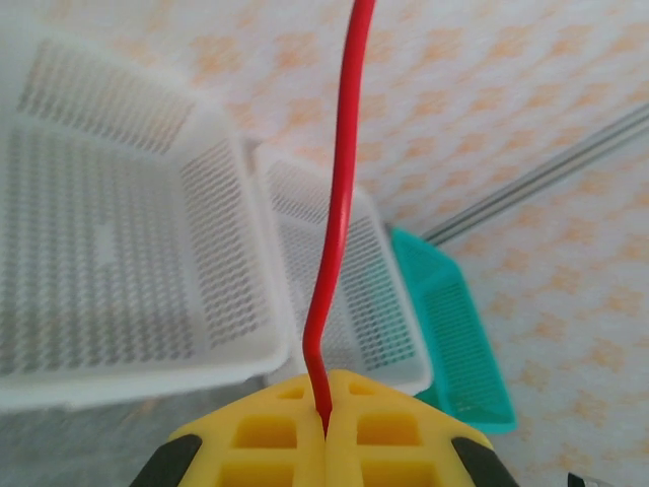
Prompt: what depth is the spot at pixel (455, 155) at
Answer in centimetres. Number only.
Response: 71

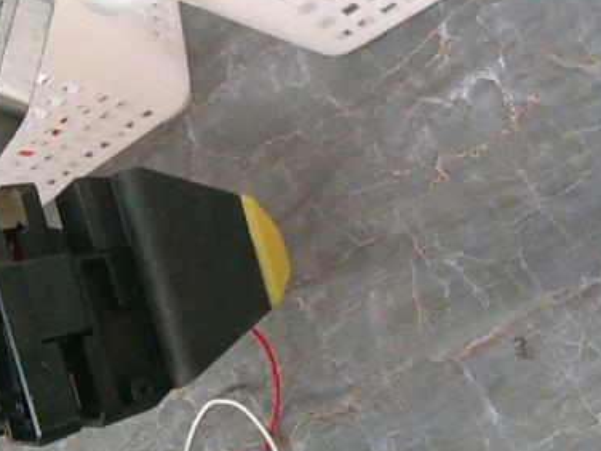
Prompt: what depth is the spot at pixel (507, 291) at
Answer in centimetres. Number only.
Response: 20

